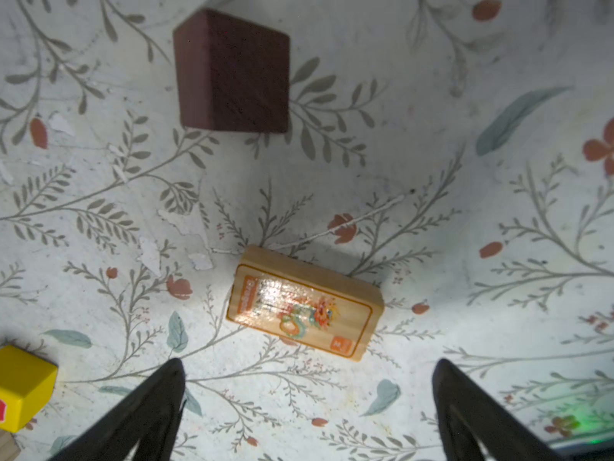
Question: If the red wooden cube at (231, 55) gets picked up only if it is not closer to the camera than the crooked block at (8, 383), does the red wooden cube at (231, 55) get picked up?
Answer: No.

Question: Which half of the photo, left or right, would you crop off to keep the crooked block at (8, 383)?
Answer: Right.

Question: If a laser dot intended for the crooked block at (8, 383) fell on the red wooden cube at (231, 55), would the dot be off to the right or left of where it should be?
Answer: Right.

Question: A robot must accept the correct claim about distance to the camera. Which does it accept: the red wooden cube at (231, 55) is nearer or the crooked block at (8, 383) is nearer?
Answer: The red wooden cube is nearer.

